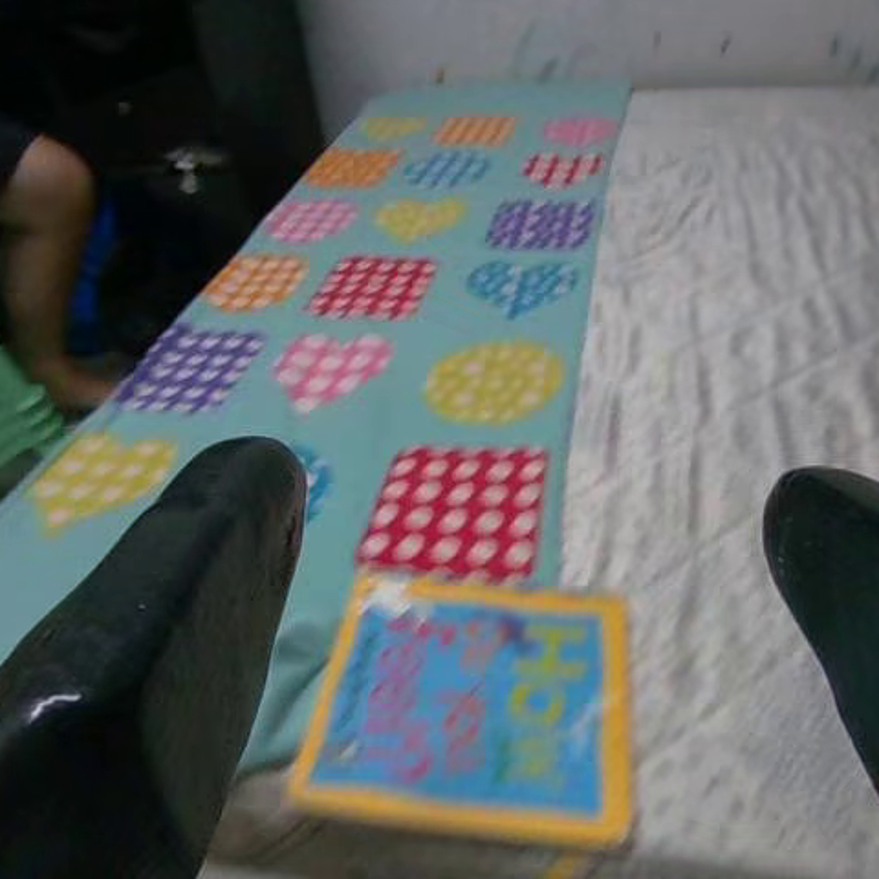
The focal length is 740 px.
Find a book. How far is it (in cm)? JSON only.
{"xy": [466, 713], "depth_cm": 45.6}
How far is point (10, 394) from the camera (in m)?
1.188
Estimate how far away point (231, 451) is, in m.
0.092
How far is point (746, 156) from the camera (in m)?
1.103
